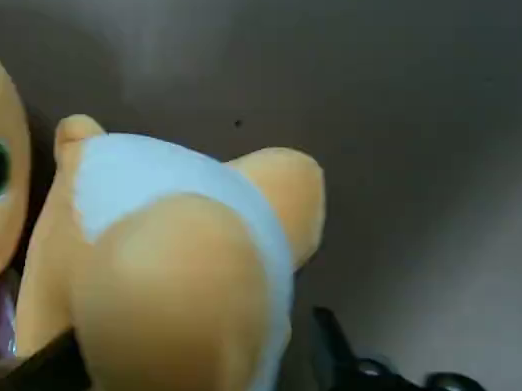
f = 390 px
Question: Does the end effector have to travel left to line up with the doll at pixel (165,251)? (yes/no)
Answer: yes

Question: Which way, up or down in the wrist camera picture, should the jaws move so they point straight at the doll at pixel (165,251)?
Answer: up

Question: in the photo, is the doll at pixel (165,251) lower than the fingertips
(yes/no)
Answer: no

